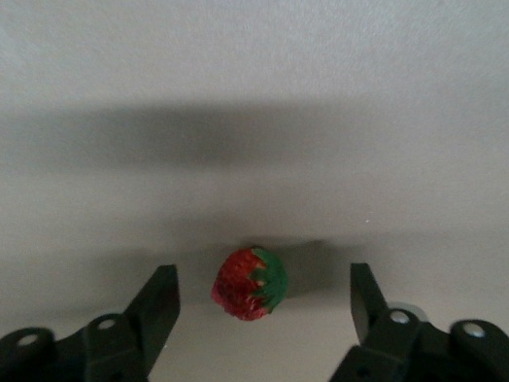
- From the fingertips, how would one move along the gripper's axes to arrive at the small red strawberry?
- 0.6 centimeters to the left, then 0.7 centimeters up, then 0.7 centimeters back
